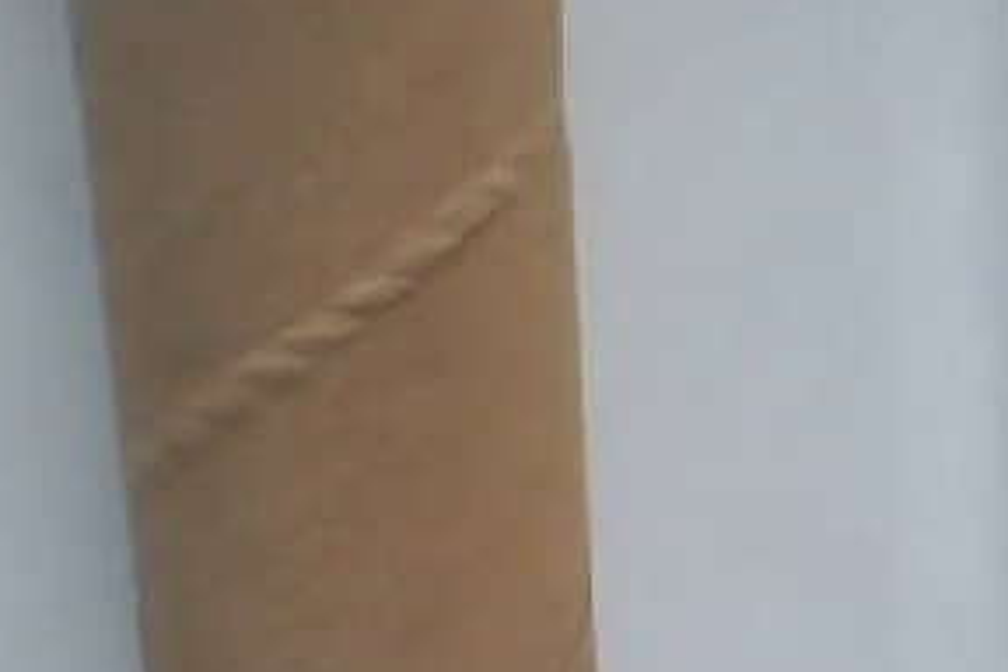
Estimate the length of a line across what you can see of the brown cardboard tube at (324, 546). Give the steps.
Actual size ≈ 4.6 cm
Endpoints: (139, 557), (587, 531)
Apparent size = √((587 − 139)² + (557 − 531)²) = 449 px
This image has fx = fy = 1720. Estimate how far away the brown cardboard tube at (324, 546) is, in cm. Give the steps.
Distance from the camera = focal length × actual size / apparent size = 1720 × 4.6 / 449 = 17.6 cm
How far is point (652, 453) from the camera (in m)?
0.235
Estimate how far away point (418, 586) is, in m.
0.167
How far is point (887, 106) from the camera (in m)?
0.235
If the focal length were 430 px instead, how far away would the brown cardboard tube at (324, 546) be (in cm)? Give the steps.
Distance from the camera = focal length × actual size / apparent size = 430 × 4.6 / 449 = 4.4 cm
